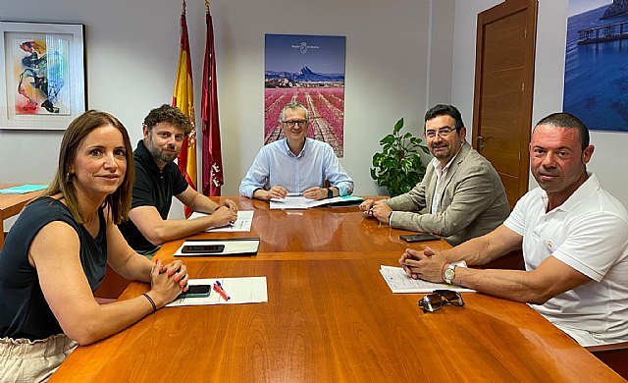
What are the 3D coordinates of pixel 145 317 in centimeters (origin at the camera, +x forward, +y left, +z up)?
(145, 44, -33)

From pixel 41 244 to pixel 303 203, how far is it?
6.16ft

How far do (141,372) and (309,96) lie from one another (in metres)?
4.24

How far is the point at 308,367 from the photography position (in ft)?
3.84

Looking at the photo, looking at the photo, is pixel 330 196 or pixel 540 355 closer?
pixel 540 355

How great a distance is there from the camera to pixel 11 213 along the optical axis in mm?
3291

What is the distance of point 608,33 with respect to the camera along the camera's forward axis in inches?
116

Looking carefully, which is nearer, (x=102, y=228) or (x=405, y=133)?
(x=102, y=228)

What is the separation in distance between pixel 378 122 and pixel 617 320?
12.3ft

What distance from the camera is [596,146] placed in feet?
10.2

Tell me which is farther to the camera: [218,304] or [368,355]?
[218,304]

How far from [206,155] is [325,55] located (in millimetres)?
1437

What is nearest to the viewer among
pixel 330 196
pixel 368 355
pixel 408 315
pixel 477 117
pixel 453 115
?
pixel 368 355

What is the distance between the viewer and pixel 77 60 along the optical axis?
192 inches

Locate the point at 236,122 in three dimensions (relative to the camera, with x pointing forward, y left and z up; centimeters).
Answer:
(516, 72, 65)

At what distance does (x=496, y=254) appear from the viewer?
2.13 m

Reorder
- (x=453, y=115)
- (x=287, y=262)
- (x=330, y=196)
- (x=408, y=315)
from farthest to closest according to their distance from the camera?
(x=330, y=196), (x=453, y=115), (x=287, y=262), (x=408, y=315)

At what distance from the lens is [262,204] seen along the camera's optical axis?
3.19 metres

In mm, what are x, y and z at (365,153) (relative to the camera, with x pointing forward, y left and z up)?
(5348, -498, 365)

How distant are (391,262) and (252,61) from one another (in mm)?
3532

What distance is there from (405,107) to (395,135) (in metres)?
0.30

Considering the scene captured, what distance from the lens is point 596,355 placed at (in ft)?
4.54

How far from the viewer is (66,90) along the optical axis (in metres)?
4.92
